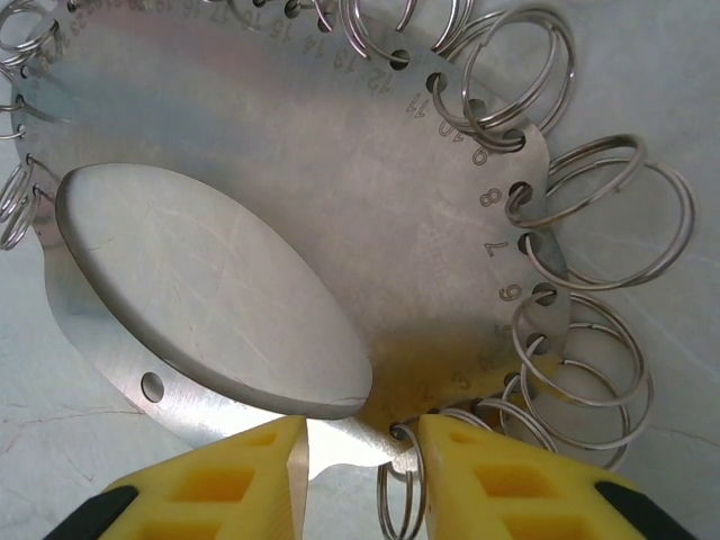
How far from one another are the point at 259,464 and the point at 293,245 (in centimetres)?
5.3

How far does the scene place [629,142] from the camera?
0.253ft

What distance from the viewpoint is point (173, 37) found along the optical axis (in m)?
0.117

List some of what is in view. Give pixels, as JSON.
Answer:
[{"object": "keyring", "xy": [466, 120]}]

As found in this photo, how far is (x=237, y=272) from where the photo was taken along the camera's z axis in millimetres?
117

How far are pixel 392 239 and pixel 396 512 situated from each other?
0.212 feet

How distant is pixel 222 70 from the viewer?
112mm

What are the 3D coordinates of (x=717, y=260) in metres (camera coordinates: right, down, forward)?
(0.062, -0.002, 0.074)

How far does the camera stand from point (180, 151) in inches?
4.74

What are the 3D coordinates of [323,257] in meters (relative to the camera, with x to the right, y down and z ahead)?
(-0.007, -0.003, 0.105)

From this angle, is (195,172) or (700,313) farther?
(195,172)

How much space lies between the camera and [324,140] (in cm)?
10.2

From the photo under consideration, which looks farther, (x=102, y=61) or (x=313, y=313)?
(x=102, y=61)

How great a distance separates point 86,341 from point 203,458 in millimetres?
97

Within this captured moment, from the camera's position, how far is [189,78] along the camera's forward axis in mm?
117

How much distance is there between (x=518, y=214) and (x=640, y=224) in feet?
0.069

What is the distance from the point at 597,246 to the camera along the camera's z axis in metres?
0.081

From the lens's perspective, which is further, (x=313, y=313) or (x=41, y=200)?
(x=41, y=200)
